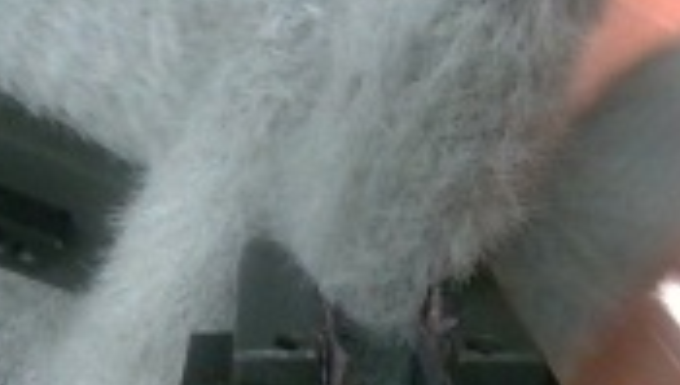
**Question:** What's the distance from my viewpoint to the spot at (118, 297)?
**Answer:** 0.095m

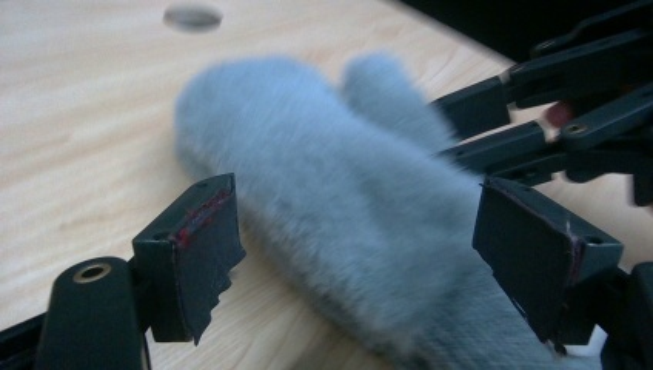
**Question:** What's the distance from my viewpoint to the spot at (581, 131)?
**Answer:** 0.108m

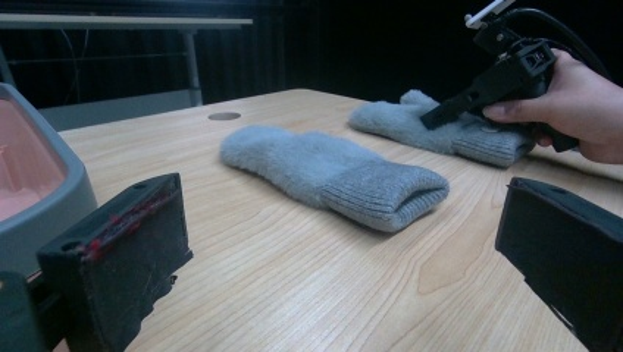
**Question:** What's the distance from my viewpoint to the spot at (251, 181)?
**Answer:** 0.298m

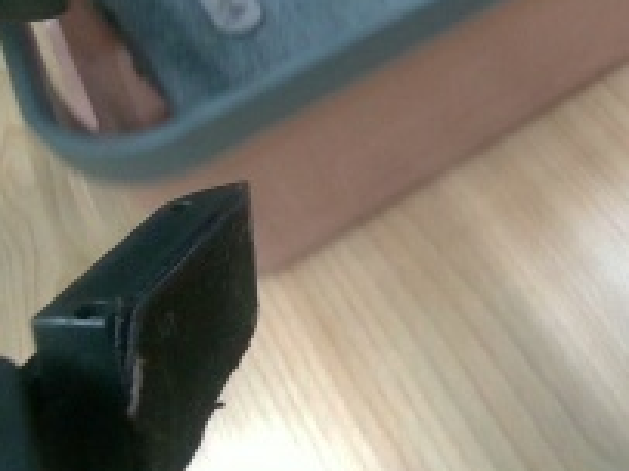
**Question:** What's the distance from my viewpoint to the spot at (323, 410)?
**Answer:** 0.220m

